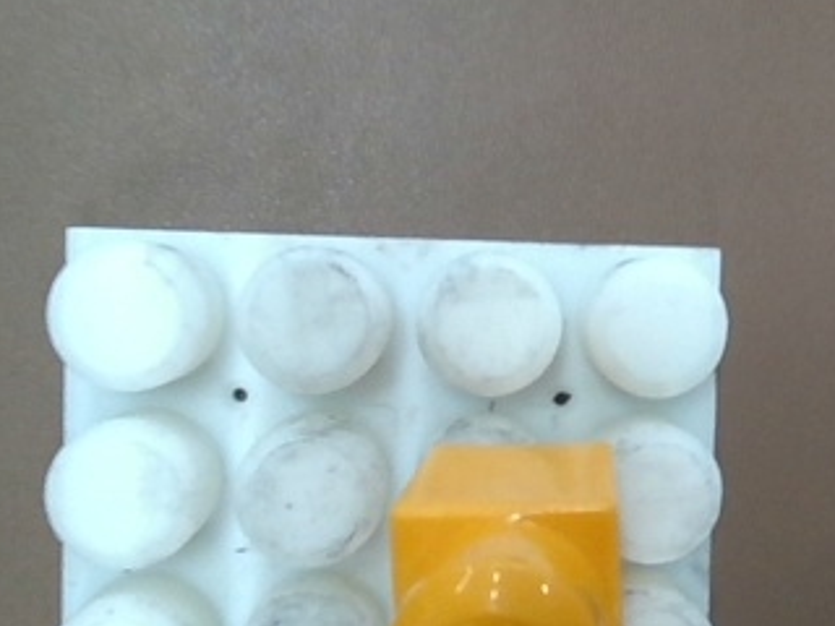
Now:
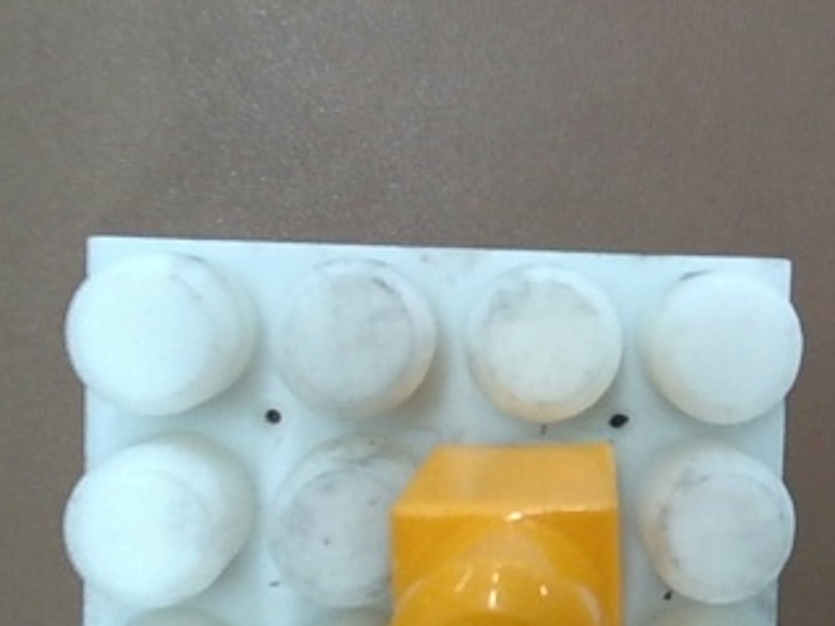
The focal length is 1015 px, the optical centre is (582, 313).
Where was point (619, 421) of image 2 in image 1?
[563, 398]
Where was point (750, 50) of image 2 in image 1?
[682, 58]
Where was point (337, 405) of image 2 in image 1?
[299, 382]
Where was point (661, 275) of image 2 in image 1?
[599, 262]
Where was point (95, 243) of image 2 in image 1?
[73, 233]
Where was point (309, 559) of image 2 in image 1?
[272, 523]
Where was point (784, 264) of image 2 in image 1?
[714, 253]
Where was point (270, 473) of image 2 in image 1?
[236, 445]
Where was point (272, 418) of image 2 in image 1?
[239, 396]
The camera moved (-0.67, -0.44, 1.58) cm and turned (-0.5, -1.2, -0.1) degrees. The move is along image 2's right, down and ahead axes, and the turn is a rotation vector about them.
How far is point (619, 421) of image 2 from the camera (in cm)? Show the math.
Match in image 1: (563, 398)
Lens distortion: small
Corrected for the turn = (563, 398) rotated by (0.5, 1.2, 0.1) degrees = (584, 389)
Parallax in x = 584 - 619 = -35 px
Pixels from centre = 584 - 582 = 2 px
Depth = (focal length * move right - pixels from centre * move ahead) / parallax = (1015 * (-0.67) - 2 * 1.58) / (-35) = (-680.05 - 3.16) / (-35) = -683.21 / (-35) = 19.5 cm
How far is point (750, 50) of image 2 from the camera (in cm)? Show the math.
Match in image 1: (682, 58)
Lens distortion: small
Corrected for the turn = (682, 58) rotated by (0.5, 1.2, 0.1) degrees = (704, 48)
Parallax in x = 704 - 750 = -46 px
Pixels from centre = 704 - 582 = 122 px
Depth = (focal length * move right - pixels from centre * move ahead) / parallax = (1015 * (-0.67) - 122 * 1.58) / (-46) = (-680.05 - 192.76) / (-46) = -872.81 / (-46) = 19.0 cm
